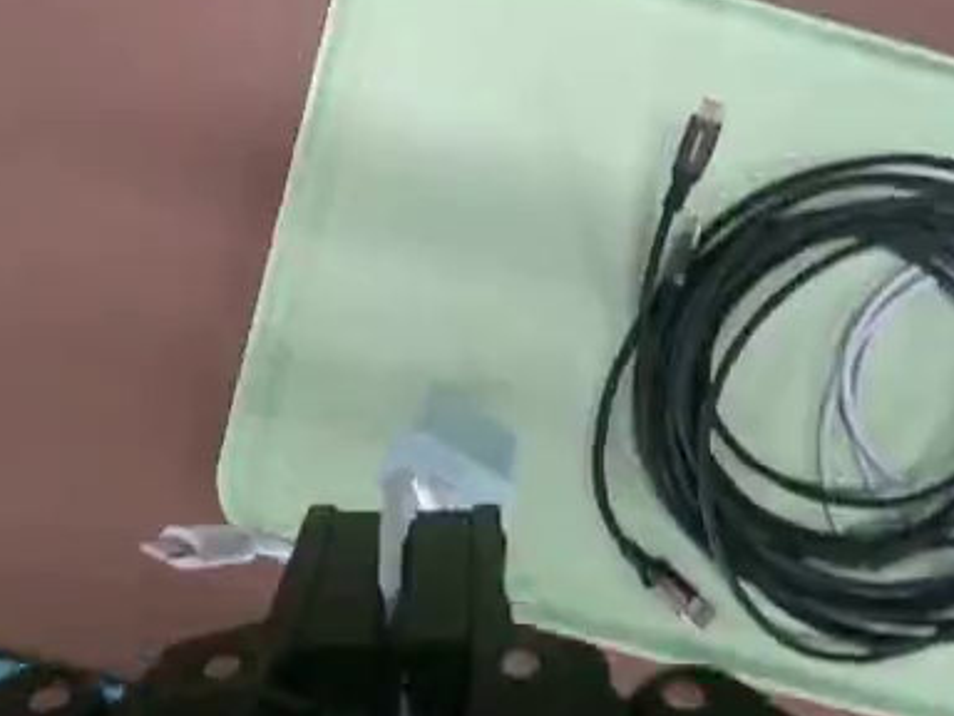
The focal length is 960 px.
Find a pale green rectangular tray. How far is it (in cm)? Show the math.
Location: (510, 83)
Edges: (651, 654), (829, 22)
Size in pixels = √((829 - 651)² + (654 - 22)²) = 657 px
True size ≈ 27.0 cm
Depth = focal length × true size / size in pixels = 960 × 27.0 / 657 = 39.5 cm
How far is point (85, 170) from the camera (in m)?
0.384
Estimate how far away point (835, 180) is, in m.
0.370
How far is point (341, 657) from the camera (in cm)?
10.8
